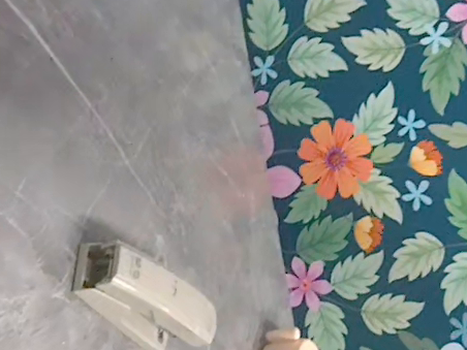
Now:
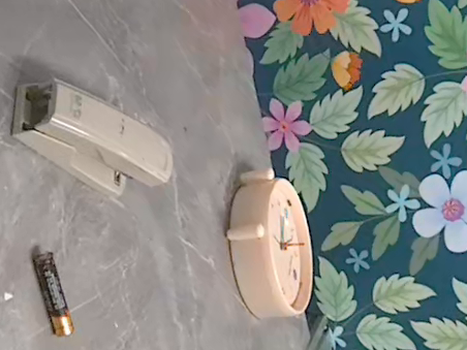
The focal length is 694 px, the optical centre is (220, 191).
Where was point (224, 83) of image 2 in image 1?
[253, 240]
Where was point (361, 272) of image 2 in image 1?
out of view
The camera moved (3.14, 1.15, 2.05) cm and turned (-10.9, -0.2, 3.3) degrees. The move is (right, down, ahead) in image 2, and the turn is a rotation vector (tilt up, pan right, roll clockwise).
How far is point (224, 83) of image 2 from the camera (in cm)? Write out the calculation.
In image 1: (253, 240)
Lens distortion: small, but non-square pixels can throw off triangulation
Estimated depth ≈ 67.0 cm
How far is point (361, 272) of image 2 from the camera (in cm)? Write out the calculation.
In image 1: out of view, so can't triangulate
Estimated depth ≈ 82.6 cm
